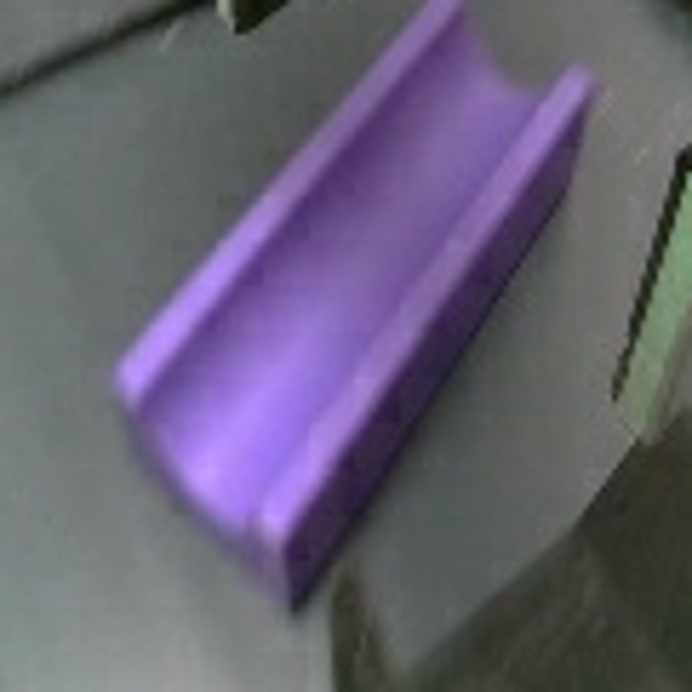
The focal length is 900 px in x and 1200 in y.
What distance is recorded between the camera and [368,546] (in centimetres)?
24.7

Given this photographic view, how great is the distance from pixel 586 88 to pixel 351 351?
3.82 inches

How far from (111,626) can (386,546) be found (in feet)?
0.245

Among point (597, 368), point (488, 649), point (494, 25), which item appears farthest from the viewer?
point (494, 25)

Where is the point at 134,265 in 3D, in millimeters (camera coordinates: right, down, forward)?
(-68, -19, 290)

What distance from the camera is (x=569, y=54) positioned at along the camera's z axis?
13.06 inches

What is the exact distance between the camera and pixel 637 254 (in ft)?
0.953

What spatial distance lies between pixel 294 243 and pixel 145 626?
89 mm

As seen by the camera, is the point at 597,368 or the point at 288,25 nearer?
the point at 597,368

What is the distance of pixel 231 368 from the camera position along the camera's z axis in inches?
9.79

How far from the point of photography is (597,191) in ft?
0.991

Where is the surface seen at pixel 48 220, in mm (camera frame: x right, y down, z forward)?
(-98, -31, 298)

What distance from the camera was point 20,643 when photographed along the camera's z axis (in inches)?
9.32

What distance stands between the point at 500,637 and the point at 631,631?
34mm

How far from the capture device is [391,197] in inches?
10.99

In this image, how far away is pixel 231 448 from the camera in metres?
0.241

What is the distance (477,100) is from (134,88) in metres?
0.123

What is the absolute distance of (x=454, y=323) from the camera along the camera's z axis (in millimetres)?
254

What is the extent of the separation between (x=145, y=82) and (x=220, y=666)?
168 millimetres

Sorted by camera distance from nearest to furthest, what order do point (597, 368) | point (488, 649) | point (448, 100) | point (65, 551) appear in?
point (488, 649) → point (65, 551) → point (597, 368) → point (448, 100)

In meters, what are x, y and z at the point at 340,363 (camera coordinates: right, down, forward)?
(-0.001, 0.004, 0.252)

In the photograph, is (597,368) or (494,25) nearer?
(597,368)

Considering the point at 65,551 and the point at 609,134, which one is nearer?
the point at 65,551
